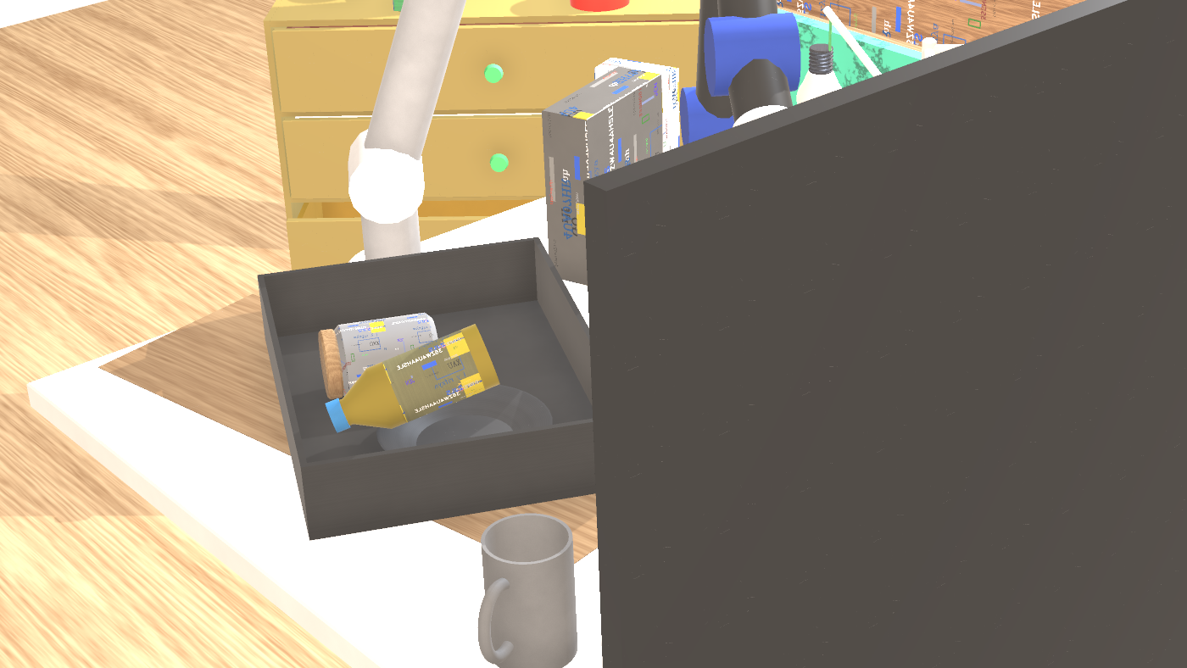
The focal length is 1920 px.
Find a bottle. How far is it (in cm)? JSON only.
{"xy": [417, 382], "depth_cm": 177.8}
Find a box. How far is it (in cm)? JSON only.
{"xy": [593, 147], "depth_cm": 204.9}
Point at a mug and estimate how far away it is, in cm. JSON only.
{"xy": [528, 593], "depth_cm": 146.9}
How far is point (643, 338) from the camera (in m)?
1.13
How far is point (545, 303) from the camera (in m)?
2.04
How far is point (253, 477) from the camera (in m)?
1.78
